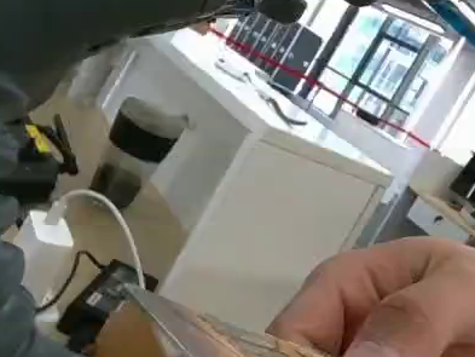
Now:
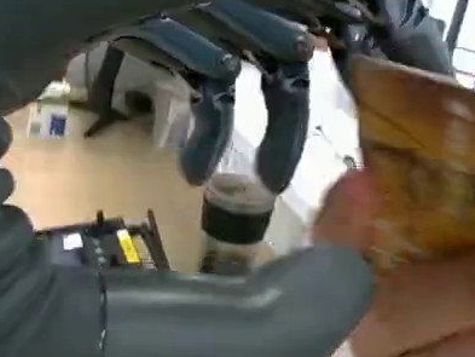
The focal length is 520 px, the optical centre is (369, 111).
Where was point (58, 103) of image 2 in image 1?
out of view
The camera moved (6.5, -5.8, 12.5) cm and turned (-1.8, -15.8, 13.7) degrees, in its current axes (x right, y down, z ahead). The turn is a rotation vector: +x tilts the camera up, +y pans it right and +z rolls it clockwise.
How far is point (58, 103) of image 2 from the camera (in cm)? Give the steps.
Same point in image 1: out of view, so can't triangulate
Depth by eye: about 102.1 cm
